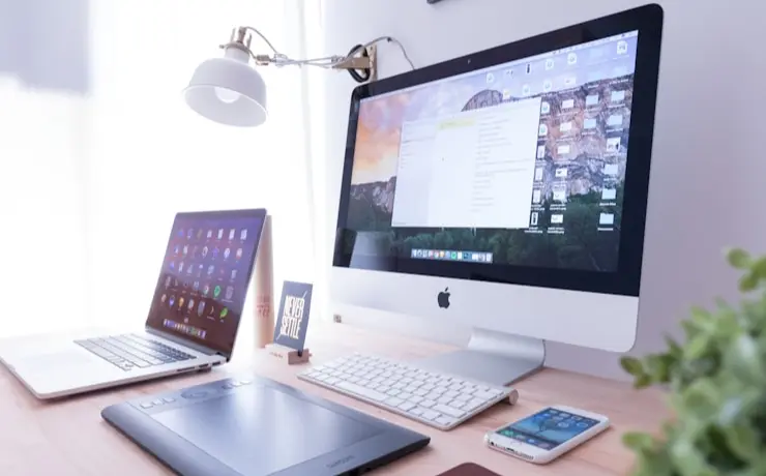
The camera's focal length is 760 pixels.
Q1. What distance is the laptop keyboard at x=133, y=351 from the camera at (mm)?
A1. 1072 mm, roughly.

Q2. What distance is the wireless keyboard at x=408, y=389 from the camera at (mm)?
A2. 881 mm, roughly.

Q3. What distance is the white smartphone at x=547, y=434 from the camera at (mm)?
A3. 764 mm, roughly.

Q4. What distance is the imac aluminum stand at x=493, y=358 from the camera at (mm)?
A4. 1027 mm, roughly.

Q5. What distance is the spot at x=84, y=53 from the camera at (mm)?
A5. 1331 mm, roughly.

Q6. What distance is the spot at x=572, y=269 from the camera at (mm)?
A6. 878 mm, roughly.

